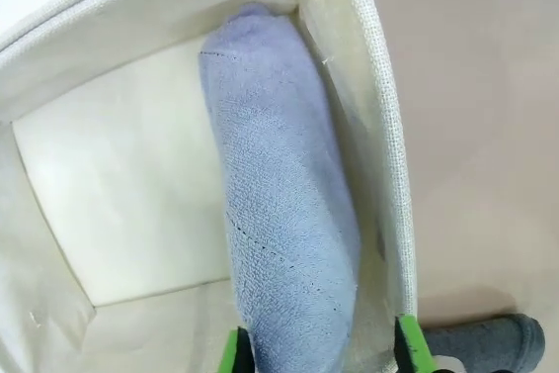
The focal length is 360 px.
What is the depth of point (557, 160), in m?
0.28
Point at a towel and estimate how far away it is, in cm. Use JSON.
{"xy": [293, 241], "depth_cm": 15.8}
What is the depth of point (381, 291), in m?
0.21
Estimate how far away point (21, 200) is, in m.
0.24
